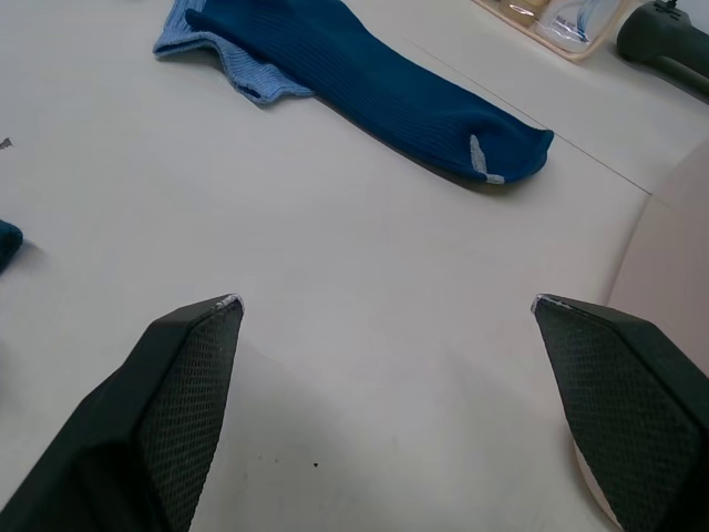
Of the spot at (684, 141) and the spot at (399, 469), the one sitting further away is the spot at (684, 141).
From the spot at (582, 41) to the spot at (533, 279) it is 256 mm.
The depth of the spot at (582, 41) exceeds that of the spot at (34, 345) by 218 mm.
